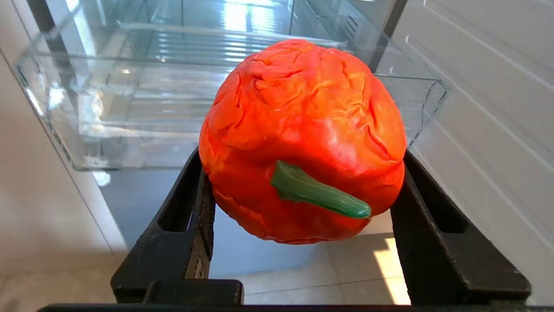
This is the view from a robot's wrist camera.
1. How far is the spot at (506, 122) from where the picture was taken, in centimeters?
29.7
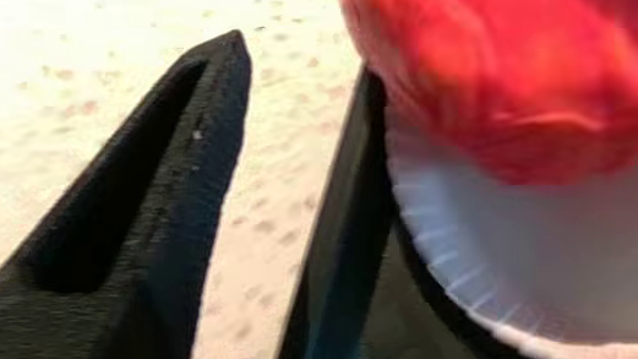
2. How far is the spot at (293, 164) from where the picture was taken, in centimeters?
20.6
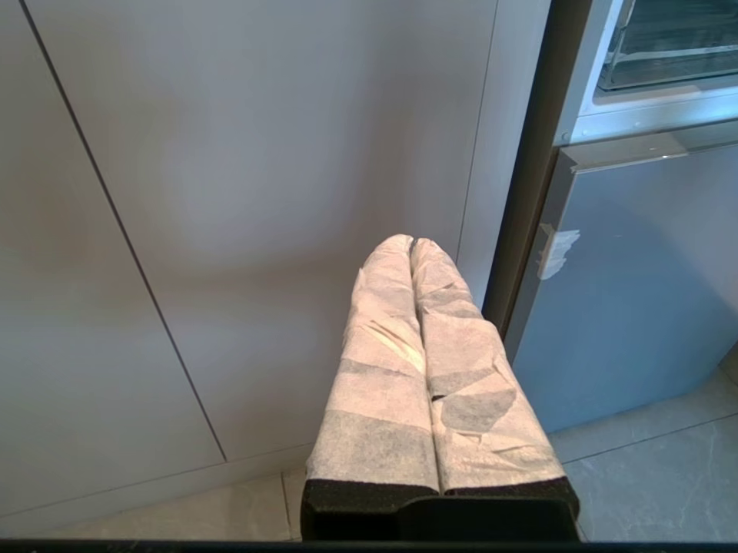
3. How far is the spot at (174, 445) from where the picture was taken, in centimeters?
98.4
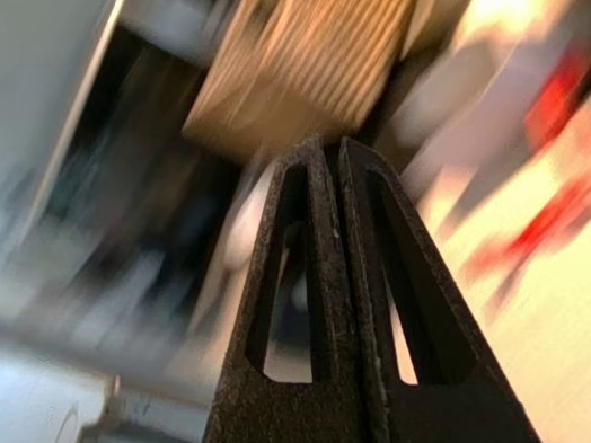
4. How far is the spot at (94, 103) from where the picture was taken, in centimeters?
102.1
